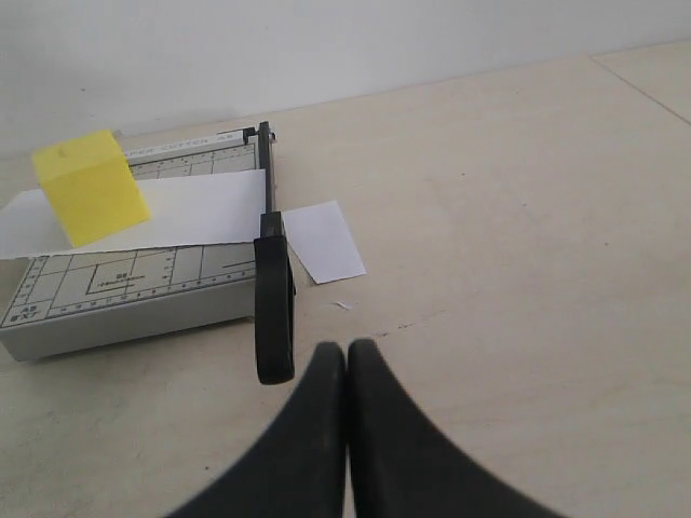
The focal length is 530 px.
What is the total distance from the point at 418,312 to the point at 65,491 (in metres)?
0.229

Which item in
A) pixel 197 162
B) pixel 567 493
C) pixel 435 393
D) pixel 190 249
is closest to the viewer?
pixel 567 493

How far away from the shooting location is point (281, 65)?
629mm

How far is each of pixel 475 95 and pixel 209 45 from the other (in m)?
0.308

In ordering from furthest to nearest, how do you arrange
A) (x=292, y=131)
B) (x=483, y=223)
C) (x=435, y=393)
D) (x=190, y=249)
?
(x=292, y=131)
(x=483, y=223)
(x=190, y=249)
(x=435, y=393)

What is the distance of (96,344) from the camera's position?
36.6cm

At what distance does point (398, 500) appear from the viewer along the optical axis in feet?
0.203

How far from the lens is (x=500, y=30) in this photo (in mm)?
628

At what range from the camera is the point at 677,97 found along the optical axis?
0.540 m

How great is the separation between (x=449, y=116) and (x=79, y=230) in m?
0.383

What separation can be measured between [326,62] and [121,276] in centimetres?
37.2

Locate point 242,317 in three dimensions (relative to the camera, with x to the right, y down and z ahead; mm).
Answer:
(-71, 58, 378)

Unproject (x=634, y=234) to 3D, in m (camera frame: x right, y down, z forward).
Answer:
(0.210, -0.001, 0.388)

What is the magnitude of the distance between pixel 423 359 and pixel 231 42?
44.5 cm

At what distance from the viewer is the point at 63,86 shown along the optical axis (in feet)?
2.039

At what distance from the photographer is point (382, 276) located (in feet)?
1.281

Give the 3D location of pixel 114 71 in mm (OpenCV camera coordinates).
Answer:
(-262, -189, 616)

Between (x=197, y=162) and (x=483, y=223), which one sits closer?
(x=483, y=223)

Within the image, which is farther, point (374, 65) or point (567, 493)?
point (374, 65)

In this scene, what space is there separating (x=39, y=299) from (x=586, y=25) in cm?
63.4

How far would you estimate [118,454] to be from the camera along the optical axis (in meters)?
0.305

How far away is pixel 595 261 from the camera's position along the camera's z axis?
0.371 meters

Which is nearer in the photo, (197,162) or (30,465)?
(30,465)
